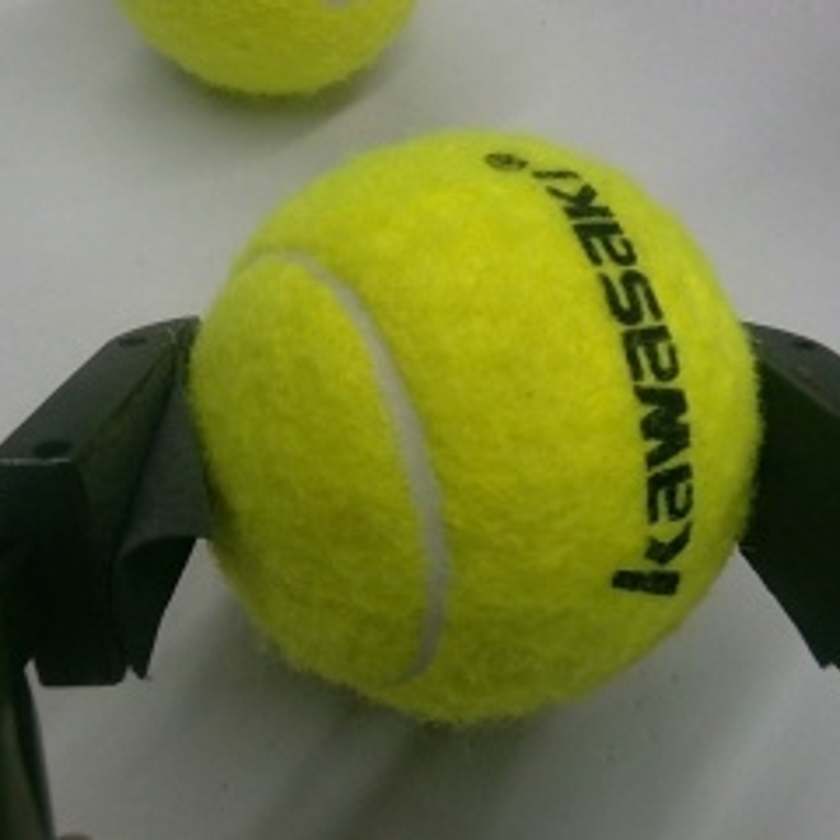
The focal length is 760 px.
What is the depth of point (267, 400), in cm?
6.4
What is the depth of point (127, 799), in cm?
10.1
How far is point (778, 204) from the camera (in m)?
0.166
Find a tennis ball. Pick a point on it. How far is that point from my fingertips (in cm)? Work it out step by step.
Where the fingertips would meet: pixel (453, 387), depth ≈ 10.8 cm
Tennis ball: pixel (474, 365), depth ≈ 5.8 cm
Forward = object depth − fingertip depth = 5.8 − 10.8 = -5.0 cm
Right of the fingertips ≈ -0.1 cm
Down from the fingertips ≈ 0.0 cm
Distance = √(forward² + right² + down²) = √((-5.0)² + (-0.1)² + 0.0²) = 5.0 cm
